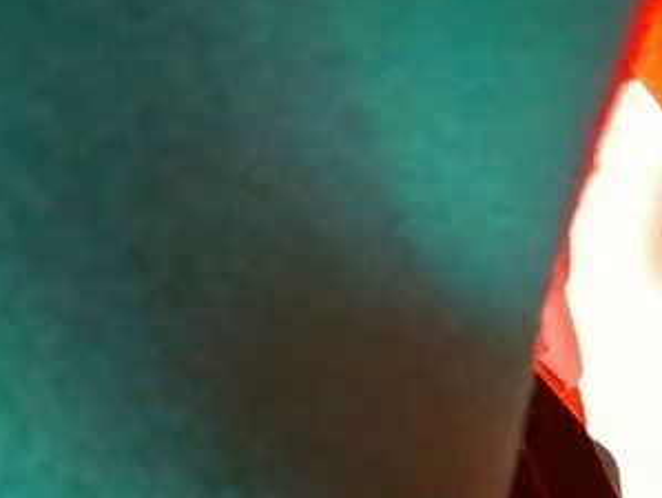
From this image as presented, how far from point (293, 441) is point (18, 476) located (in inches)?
0.67

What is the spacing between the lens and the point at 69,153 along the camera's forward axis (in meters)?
0.05

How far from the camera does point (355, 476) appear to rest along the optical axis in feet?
0.19

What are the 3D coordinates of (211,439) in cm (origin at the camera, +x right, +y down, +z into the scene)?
(-0.7, 1.2, 5.4)

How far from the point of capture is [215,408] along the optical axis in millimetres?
54

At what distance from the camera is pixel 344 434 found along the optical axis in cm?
5.9

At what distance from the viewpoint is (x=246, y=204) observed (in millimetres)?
56

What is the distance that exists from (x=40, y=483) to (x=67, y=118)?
21 millimetres

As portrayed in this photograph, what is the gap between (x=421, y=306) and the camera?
0.204ft

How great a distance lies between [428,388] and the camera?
6.3 cm

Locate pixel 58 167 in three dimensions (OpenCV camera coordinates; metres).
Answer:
(-0.016, -0.005, 0.051)

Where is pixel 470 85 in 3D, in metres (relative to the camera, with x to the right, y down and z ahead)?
(0.009, -0.011, 0.060)

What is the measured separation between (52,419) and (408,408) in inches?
0.95

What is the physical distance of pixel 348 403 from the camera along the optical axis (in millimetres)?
59

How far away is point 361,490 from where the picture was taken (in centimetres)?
5.9
